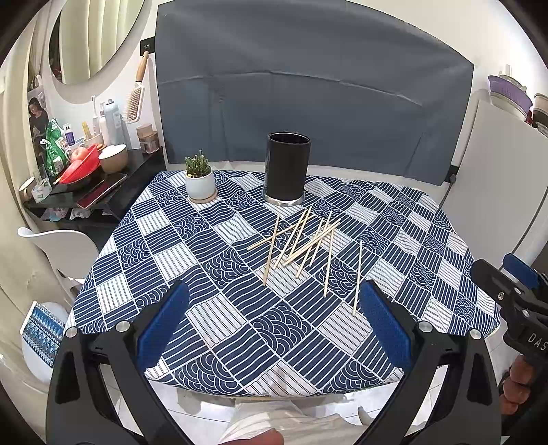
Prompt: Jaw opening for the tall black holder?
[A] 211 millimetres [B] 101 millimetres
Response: B

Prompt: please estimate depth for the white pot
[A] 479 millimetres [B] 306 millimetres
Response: A

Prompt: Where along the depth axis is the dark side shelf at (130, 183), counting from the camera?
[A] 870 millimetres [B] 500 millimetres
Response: B

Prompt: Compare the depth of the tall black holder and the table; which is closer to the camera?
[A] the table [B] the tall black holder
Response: A

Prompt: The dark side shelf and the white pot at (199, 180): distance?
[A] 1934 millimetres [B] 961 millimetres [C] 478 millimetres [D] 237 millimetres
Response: D

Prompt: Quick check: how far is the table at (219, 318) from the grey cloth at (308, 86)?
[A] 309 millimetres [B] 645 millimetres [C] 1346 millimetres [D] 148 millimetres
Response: B

